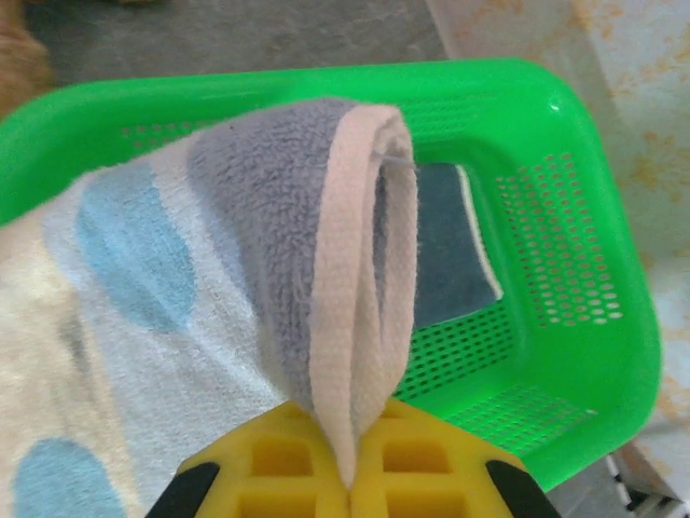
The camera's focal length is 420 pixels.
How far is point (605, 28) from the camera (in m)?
0.332
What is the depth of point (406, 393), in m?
0.317
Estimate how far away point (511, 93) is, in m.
0.288
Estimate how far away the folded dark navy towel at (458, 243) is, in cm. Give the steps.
True size ≈ 12.2 cm
Edges: (458, 166), (458, 317)
Apparent size = 317 − 166 = 151 px
Depth = focal length × true size / apparent size = 420 × 12.2 / 151 = 33.9 cm
